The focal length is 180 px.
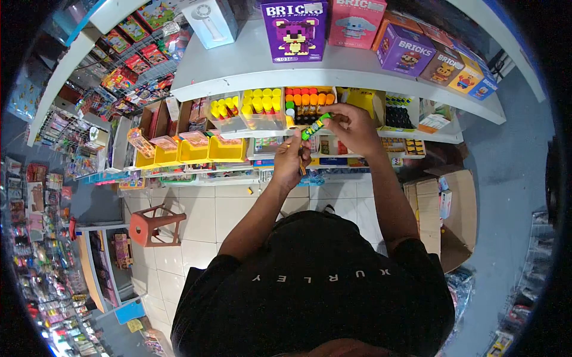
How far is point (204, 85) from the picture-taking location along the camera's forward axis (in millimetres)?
271

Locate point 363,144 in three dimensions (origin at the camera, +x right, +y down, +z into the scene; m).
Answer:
(0.154, -0.068, 0.312)

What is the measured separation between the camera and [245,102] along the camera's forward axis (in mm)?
416

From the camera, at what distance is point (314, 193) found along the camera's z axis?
1.460m

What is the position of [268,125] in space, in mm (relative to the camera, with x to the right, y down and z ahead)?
(-32, -154, 486)

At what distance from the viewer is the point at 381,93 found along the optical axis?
1.361 ft

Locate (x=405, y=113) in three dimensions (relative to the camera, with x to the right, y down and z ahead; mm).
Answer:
(408, -224, 466)

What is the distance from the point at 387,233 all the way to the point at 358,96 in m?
0.400

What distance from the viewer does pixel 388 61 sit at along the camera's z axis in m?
0.210

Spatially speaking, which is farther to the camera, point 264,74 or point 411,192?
point 411,192

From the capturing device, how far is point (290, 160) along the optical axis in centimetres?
39.2

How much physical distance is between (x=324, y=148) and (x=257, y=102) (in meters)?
0.433

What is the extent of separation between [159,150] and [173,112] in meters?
0.227

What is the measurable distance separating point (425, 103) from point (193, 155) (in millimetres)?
963

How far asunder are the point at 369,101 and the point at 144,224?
1594mm

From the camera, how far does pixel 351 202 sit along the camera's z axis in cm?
143.7

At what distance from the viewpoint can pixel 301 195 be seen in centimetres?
146.3

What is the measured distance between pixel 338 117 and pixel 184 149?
750 millimetres

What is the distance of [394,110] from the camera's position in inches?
18.49
